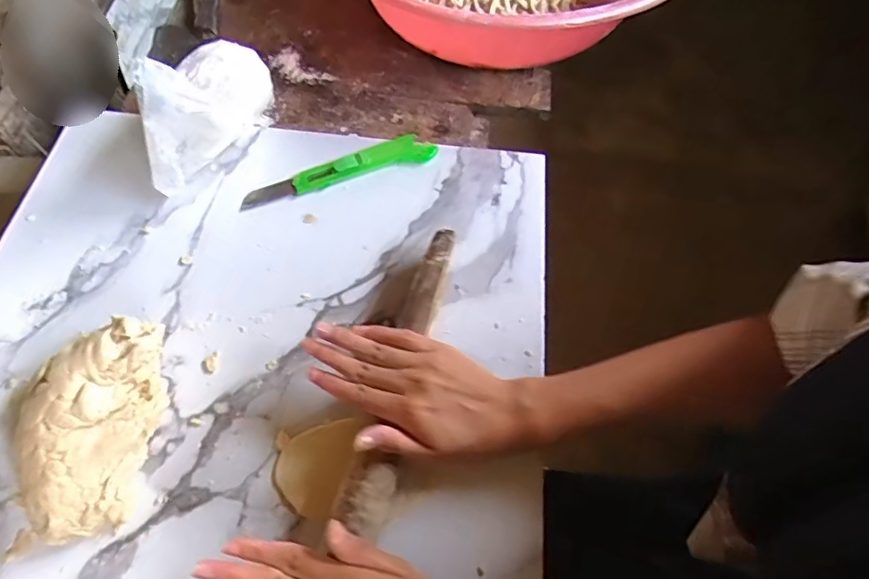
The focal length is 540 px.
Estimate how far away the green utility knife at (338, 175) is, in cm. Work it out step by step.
Edges: (245, 196), (438, 145)
Real size across the line of sight ≈ 19.4 cm
Size in pixels = √((438 - 245)² + (196 - 145)²) = 200 px
Distance from the camera = focal length × real size / size in pixels = 540 × 19.4 / 200 = 52.4 cm
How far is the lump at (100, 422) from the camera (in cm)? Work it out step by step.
Edges: (112, 317), (111, 532)
Real size across the line of sight ≈ 15.4 cm
Size in pixels = √((112 - 111)² + (532 - 317)²) = 215 px
Distance from the camera = focal length × real size / size in pixels = 540 × 15.4 / 215 = 38.7 cm
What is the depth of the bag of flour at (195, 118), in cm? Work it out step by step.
Edges: (143, 58), (176, 194)
Real size across the line of sight ≈ 13.0 cm
Size in pixels = √((176 - 143)² + (194 - 58)²) = 140 px
Distance from the camera = focal length × real size / size in pixels = 540 × 13.0 / 140 = 50.1 cm
